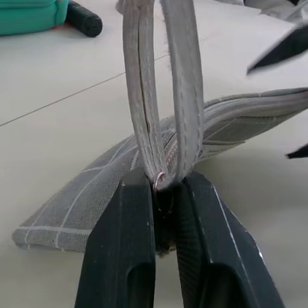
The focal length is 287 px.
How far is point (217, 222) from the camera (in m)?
0.064
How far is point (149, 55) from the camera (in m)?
0.092
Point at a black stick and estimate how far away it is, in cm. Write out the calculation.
Pixel: (85, 20)
Endpoints: (77, 30), (89, 10)
Size in pixels = sqrt((89 - 77)^2 + (30 - 10)^2) = 23 px
Actual size: about 3.5 cm
Depth = focal length * actual size / size in pixels = 287 * 3.5 / 23 = 43.7 cm
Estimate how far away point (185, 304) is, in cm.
7.1
